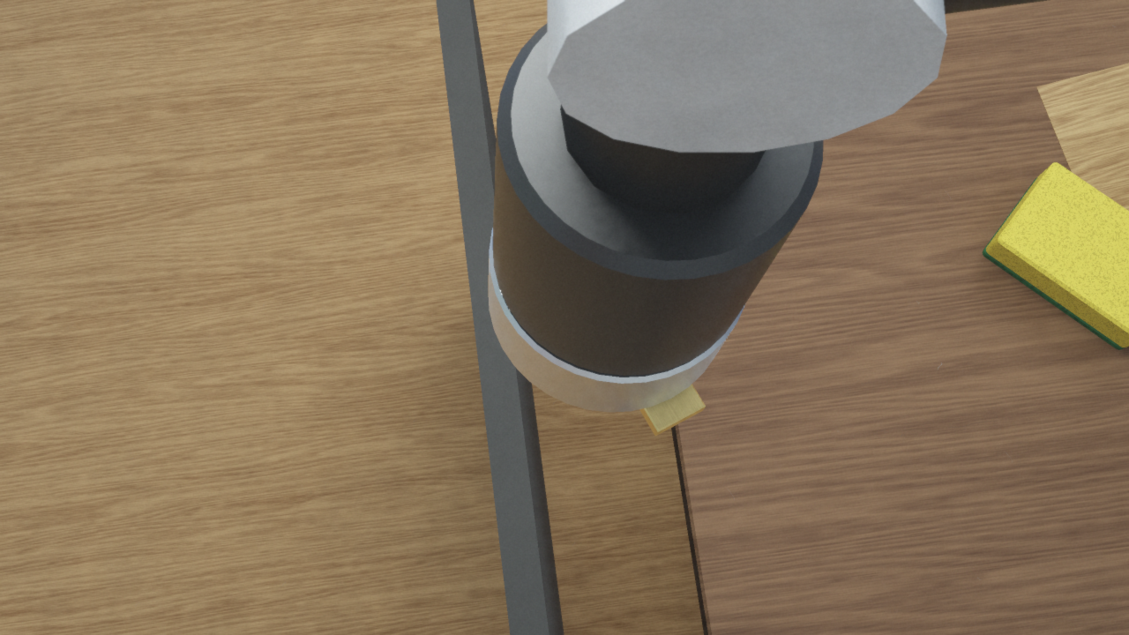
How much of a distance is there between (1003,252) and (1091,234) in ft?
0.188

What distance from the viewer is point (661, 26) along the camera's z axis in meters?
0.152

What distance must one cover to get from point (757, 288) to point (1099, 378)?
23.5 centimetres

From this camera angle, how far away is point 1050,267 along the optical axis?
2.384 feet

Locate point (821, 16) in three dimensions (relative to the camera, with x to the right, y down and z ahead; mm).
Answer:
(35, -40, 149)

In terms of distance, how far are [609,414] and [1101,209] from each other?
768 millimetres

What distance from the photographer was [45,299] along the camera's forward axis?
145.8 centimetres

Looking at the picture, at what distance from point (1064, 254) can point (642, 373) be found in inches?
21.13

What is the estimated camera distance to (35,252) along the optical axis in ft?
4.835

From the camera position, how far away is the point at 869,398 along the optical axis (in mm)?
738

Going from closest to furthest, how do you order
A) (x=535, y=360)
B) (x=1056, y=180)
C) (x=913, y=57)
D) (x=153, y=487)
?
1. (x=913, y=57)
2. (x=535, y=360)
3. (x=1056, y=180)
4. (x=153, y=487)

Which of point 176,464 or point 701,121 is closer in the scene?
point 701,121

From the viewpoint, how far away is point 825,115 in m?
0.180

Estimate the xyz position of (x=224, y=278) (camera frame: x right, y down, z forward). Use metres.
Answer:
(-0.449, -0.052, 1.463)

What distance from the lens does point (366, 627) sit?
4.438 ft

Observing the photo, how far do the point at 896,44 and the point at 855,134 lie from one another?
2.149ft

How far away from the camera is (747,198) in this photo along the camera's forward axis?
0.235 m

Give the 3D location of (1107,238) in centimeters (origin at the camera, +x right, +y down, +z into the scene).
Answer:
(35.8, -5.2, 73.2)

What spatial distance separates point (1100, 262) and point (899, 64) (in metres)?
0.641

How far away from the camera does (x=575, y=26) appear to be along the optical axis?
0.153 m

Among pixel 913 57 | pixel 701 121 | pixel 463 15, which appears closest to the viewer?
pixel 913 57

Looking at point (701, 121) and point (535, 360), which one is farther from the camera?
point (535, 360)

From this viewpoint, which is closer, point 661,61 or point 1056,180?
point 661,61
